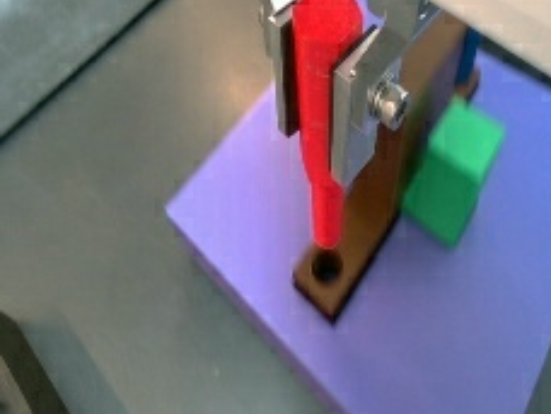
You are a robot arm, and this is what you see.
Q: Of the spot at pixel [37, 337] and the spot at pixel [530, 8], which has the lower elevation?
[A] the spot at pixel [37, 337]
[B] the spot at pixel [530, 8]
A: [A]
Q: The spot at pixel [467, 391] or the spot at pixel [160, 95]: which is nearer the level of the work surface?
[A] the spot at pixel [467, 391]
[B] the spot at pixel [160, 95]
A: [B]
